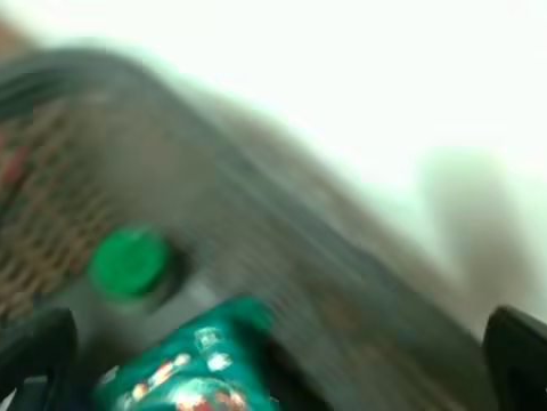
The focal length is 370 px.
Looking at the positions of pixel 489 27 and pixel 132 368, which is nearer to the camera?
pixel 489 27

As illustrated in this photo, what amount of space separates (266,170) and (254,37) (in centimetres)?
13.5

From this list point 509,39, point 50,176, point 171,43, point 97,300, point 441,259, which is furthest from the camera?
point 97,300

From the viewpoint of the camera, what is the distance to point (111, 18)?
438 mm

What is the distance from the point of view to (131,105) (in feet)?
1.002

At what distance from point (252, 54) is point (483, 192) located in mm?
226

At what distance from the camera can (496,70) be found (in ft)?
0.732

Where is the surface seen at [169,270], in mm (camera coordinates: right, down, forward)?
(-116, 72, 416)

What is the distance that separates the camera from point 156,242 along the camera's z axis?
1.353 ft

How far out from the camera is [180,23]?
37.3 centimetres

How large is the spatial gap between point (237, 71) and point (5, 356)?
0.325 meters

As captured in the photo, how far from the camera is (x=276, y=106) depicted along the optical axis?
13.66 inches

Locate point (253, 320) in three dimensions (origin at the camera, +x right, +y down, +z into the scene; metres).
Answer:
(-0.020, 0.115, 0.373)

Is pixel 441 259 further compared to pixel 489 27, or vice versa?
pixel 441 259

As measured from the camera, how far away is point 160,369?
0.335 m

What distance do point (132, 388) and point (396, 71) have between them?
13.49 inches

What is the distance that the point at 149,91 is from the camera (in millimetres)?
292

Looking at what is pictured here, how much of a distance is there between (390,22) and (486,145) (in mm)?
107

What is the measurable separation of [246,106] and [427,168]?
7.24 inches

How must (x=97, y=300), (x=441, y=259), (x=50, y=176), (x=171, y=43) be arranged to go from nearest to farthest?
(x=441, y=259) < (x=50, y=176) < (x=171, y=43) < (x=97, y=300)

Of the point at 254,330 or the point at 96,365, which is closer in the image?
the point at 254,330

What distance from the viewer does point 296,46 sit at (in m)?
0.303

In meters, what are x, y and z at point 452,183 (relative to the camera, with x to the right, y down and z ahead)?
(0.138, -0.017, 0.279)
